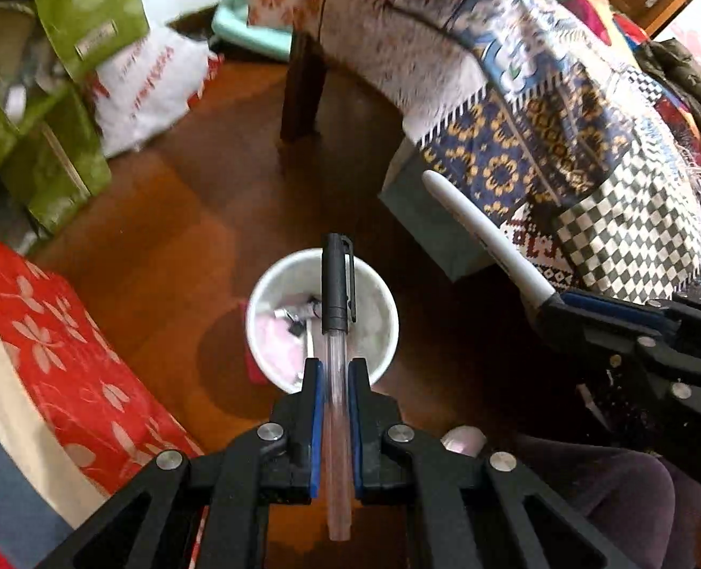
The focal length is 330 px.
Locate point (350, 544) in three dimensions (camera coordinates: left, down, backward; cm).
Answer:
(-0.6, 50.6, -49.1)

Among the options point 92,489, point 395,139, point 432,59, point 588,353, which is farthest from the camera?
point 395,139

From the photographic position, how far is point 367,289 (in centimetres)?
43.8

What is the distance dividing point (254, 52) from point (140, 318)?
0.701 metres

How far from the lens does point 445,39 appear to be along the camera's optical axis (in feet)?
0.812

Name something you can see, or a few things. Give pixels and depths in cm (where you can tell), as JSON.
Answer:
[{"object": "clear pen", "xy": [337, 348]}, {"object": "wooden floor", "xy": [166, 263], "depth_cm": 53.9}, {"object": "patchwork quilt", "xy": [540, 118], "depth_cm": 26.4}]

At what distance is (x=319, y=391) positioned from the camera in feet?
0.326

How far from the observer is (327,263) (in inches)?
5.69

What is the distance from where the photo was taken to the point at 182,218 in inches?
22.29

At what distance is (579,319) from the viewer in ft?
0.327

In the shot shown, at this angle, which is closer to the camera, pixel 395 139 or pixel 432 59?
pixel 432 59

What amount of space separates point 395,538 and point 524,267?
0.648 metres

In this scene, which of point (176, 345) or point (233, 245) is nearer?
point (176, 345)

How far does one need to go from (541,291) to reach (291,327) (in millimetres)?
466

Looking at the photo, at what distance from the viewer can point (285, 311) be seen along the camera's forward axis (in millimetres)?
544

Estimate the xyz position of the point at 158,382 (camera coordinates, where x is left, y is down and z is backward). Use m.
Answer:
(0.333, 0.171, -0.484)

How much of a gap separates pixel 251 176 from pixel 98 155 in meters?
0.339

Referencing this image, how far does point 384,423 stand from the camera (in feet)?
0.281
